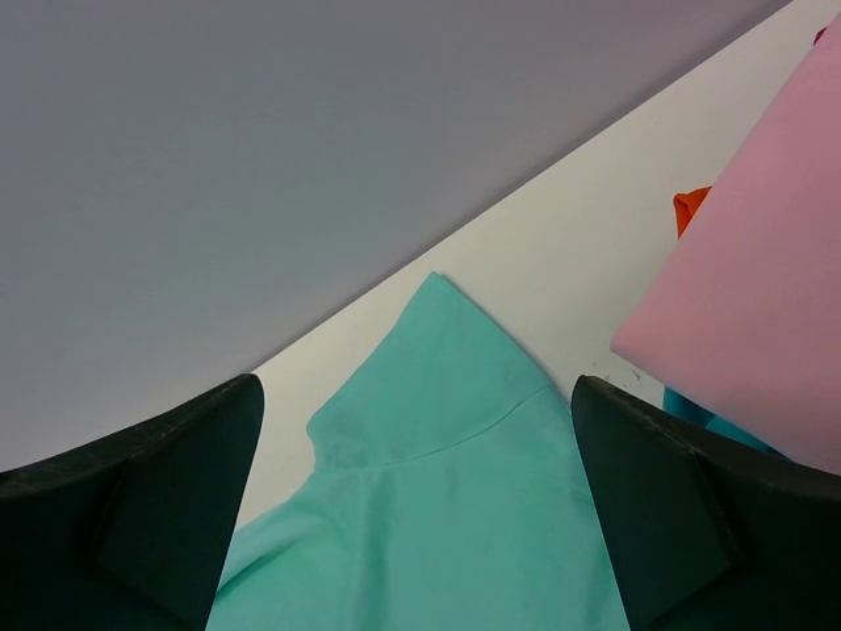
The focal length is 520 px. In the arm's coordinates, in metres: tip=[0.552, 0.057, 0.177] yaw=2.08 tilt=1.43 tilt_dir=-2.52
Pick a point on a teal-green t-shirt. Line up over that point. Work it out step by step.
Teal-green t-shirt: at (442, 515)
Where the gripper would land: (610, 480)
Gap right in the picture ≈ -0.105 m
Gap up in the picture ≈ -0.008 m
Picture right, in the arm's axes = (cos(yaw), sin(yaw)) = (cos(2.08), sin(2.08)) = (-0.487, 0.873)
Picture up, in the arm's axes = (-sin(yaw), cos(yaw)) = (-0.873, -0.487)
Move = gap right × picture right + gap up × picture up = -0.105 × (-0.487, 0.873) + (-0.008) × (-0.873, -0.487) = (0.058, -0.088) m
New position = tip + move = (0.552, 0.057) + (0.058, -0.088) = (0.610, -0.031) m
Distance to move = √(0.058² + (-0.088)²) = 0.105 m
Lined up already (within 0.02 m)? 0.105 ≥ 0.02, so no
